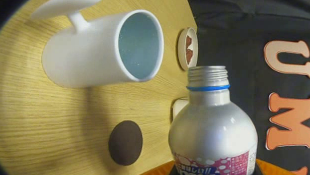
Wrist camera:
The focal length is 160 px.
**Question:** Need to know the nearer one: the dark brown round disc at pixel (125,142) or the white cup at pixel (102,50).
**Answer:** The white cup, it seems.

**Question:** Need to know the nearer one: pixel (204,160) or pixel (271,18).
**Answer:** Pixel (204,160), it seems.

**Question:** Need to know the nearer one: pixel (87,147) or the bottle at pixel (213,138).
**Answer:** The bottle at pixel (213,138), it seems.

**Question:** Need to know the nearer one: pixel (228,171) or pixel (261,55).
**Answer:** Pixel (228,171), it seems.

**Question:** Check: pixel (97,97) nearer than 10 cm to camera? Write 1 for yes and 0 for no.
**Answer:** 0

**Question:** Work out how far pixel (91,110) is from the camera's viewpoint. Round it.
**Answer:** Around 19 cm.

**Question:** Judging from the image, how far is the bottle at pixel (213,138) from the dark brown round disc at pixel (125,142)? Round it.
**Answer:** About 21 cm apart.

